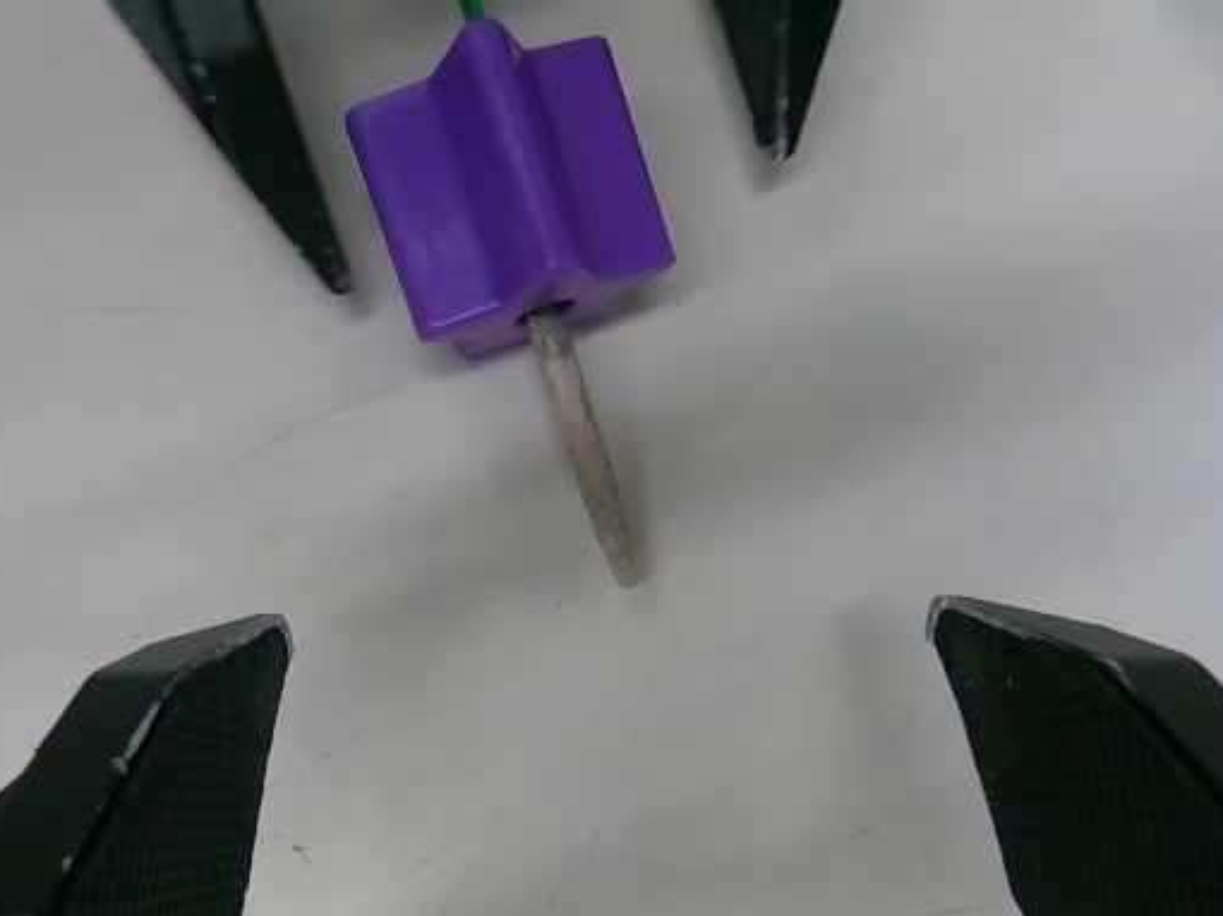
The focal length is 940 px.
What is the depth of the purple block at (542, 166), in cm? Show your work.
Real span ≈ 3.2 cm
Opposite edges: (381, 220), (634, 136)
Apparent span = √((634 − 381)² + (220 − 136)²) = 267 px
Depth = focal length × real span / apparent span = 940 × 3.2 / 267 = 11.3 cm
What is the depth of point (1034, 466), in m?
0.134
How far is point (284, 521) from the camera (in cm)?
12.8
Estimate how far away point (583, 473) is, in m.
0.126
